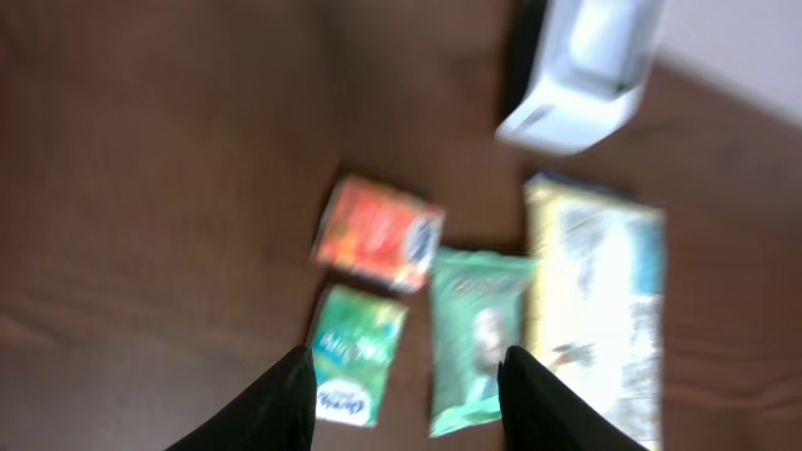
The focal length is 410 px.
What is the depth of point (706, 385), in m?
0.387
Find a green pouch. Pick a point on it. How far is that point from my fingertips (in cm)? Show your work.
Where the fingertips would meet: at (400, 370), depth ≈ 9.5 cm
Green pouch: at (480, 279), depth ≈ 27.6 cm
Forward = object depth - fingertip depth = 27.6 - 9.5 = 18.1 cm
Right of the fingertips ≈ 5.3 cm
Down from the fingertips ≈ 0.3 cm
Distance = √(forward² + right² + down²) = √(18.1² + 5.3² + 0.3²) = 18.9 cm
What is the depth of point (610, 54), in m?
0.294
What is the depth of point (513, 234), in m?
0.328
